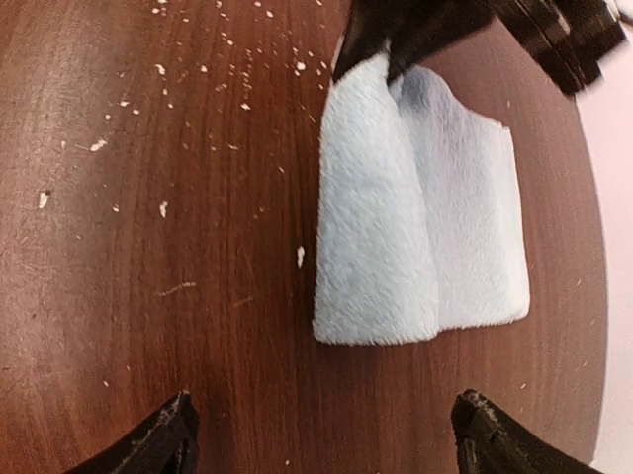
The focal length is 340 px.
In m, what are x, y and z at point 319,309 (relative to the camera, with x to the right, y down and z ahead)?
(-0.001, 0.029, 0.129)

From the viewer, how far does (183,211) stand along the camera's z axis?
5.15 inches

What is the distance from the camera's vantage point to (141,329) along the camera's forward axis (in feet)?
0.380

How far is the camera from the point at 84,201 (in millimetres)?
111

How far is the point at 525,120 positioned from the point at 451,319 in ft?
0.812

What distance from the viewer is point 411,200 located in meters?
0.126

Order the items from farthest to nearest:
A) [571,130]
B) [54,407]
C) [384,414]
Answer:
[571,130], [384,414], [54,407]

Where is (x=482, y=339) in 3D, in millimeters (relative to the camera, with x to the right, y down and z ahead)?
(113, 73, 209)

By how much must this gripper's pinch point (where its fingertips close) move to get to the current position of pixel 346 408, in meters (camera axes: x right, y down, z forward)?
(0.011, 0.032, 0.061)

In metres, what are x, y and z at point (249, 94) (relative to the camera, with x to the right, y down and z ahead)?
(-0.035, -0.069, 0.152)

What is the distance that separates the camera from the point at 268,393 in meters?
0.136

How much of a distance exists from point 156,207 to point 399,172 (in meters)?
0.098

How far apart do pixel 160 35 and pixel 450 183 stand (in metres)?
0.187

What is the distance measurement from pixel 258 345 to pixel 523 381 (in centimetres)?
23.7

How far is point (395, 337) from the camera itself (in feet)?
0.371

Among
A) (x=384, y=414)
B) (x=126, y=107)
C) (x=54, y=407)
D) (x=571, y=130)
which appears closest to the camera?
(x=54, y=407)

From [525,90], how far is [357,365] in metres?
0.357

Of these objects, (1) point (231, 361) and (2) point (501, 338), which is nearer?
(1) point (231, 361)

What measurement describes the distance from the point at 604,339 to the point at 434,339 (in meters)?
0.421

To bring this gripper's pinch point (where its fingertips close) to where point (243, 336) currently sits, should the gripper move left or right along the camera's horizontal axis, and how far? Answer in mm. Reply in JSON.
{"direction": "left", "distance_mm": 34}

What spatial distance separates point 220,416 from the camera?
124 mm

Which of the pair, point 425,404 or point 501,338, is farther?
point 501,338

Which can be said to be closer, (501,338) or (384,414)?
(384,414)

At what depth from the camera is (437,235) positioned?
7.38 inches

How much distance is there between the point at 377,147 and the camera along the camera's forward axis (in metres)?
0.127

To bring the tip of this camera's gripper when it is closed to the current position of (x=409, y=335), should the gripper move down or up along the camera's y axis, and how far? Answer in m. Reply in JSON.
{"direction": "up", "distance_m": 0.019}

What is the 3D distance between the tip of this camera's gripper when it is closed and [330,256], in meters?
0.059
